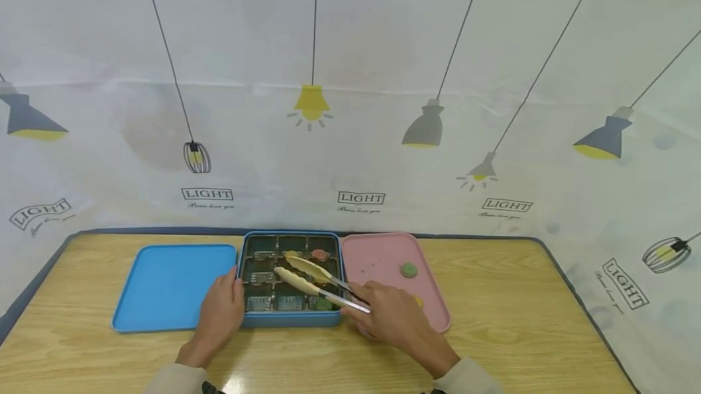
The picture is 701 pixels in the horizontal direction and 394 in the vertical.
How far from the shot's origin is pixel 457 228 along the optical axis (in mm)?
731

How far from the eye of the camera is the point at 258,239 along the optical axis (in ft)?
2.041

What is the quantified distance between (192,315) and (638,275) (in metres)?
0.720

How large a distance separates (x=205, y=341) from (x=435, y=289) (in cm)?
41.2

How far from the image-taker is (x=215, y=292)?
49.6cm

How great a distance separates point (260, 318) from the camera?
542mm

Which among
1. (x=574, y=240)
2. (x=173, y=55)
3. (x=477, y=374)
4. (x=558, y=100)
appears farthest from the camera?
(x=574, y=240)

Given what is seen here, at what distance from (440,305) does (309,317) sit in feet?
0.791

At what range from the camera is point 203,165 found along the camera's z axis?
1.851ft

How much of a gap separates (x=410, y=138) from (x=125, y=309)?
56.6 cm

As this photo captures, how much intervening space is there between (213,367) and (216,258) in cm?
21.2

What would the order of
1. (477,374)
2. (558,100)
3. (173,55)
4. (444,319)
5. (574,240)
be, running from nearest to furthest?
(477,374), (173,55), (558,100), (444,319), (574,240)

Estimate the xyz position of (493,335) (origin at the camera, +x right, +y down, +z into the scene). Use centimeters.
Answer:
(25.0, 27.0, 59.1)

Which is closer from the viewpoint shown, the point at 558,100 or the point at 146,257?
the point at 558,100

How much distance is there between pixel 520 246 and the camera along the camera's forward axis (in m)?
0.754

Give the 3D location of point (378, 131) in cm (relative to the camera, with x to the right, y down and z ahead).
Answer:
(4.5, -11.8, 54.9)

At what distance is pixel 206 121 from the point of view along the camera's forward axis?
50.9 centimetres

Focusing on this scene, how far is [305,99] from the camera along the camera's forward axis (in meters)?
0.498

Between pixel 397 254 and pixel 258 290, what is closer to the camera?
pixel 258 290

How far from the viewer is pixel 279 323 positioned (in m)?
0.542

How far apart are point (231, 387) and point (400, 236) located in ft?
1.425

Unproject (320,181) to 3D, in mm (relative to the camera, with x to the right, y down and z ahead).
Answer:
(-57, -33, 617)

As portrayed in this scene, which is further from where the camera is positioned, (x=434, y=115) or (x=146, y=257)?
(x=146, y=257)
